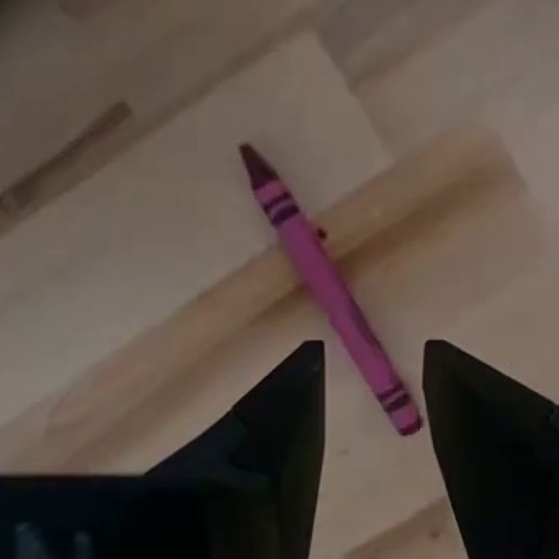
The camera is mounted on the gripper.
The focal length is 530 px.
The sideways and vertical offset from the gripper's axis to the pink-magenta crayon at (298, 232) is 0.019 m to the left and 0.017 m up.
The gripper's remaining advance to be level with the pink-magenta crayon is 0.039 m.
